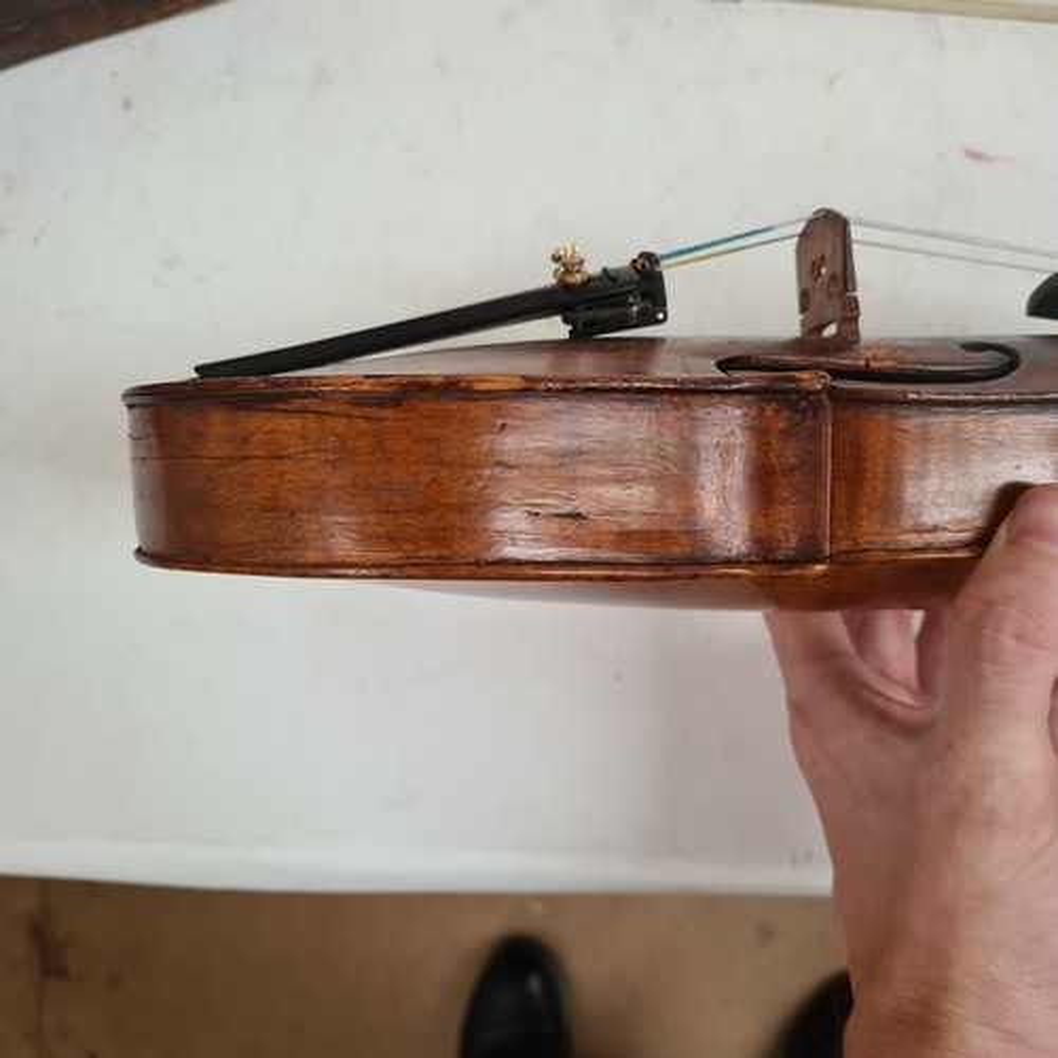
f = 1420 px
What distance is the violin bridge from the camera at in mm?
Approximately 378 millimeters

